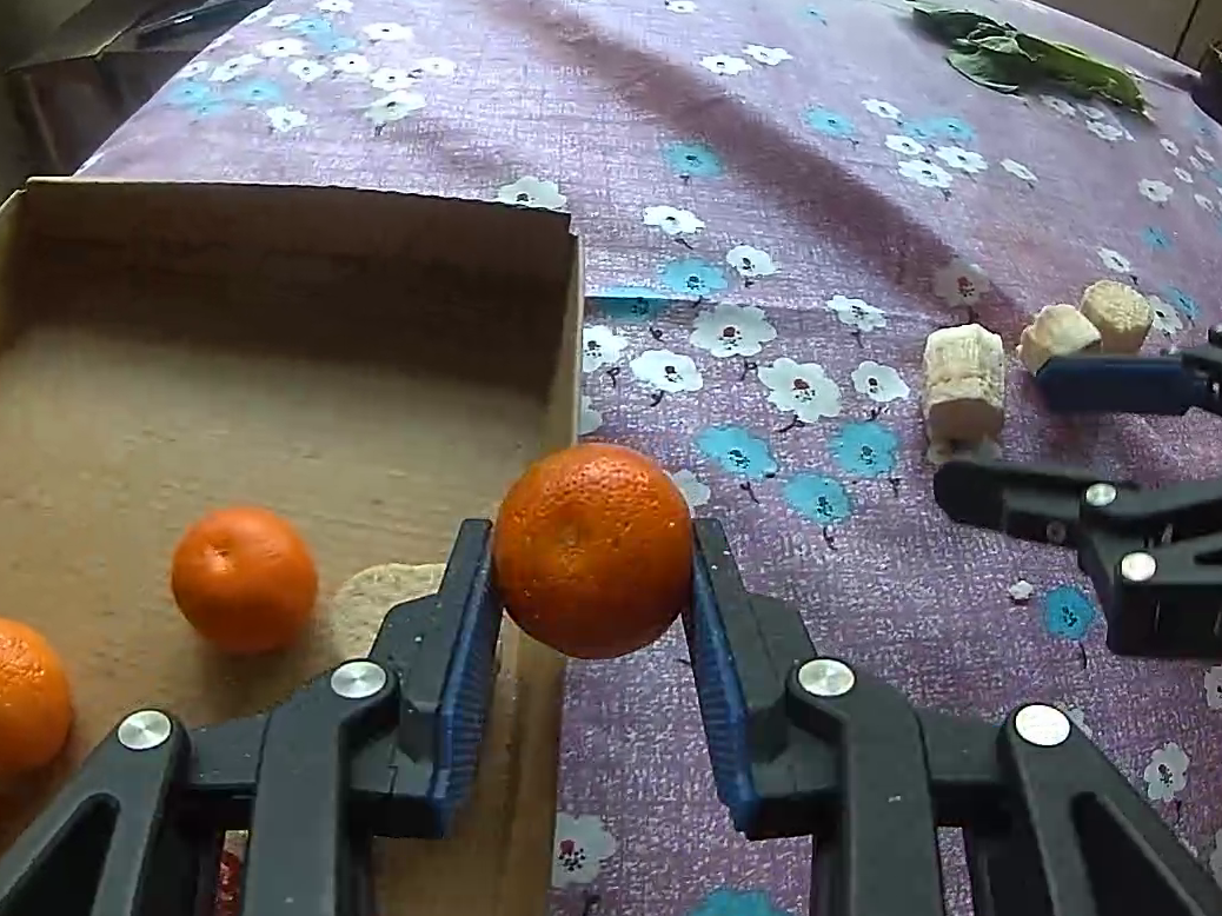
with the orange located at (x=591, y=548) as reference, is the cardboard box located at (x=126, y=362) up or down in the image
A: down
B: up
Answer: B: up
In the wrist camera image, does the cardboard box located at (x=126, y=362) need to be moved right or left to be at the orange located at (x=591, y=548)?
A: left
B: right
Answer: B: right
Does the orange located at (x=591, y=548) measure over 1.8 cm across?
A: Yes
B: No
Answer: A: Yes
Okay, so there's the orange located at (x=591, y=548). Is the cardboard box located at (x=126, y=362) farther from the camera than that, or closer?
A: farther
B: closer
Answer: A: farther
